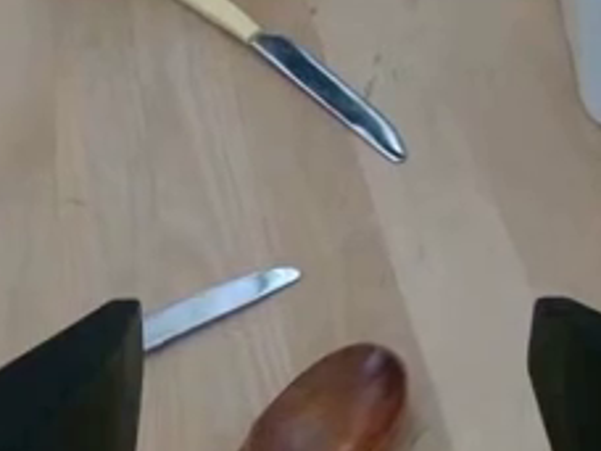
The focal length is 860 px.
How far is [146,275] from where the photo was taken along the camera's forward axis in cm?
37.2

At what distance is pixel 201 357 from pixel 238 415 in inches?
1.19

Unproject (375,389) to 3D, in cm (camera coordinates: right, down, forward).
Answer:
(2.6, 5.7, 30.5)

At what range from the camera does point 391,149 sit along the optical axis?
0.383 metres

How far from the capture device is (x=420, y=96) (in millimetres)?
399

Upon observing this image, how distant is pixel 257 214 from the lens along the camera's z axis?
37.9cm

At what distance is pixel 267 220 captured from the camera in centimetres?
37.7

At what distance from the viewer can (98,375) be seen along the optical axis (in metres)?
0.082

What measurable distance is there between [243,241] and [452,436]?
0.122 meters

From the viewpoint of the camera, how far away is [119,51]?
458mm

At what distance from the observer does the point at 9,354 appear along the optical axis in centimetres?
36.2

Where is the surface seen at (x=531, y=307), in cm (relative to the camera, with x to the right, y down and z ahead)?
(8.7, 3.1, 33.1)

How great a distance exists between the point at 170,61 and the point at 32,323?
0.158m

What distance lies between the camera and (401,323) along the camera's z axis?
0.338 meters

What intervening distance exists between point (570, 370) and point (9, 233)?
0.348 meters

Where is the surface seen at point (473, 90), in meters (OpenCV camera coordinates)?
(0.079, -0.062, 0.396)

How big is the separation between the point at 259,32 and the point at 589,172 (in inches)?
7.03

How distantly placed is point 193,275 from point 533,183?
14.9 cm
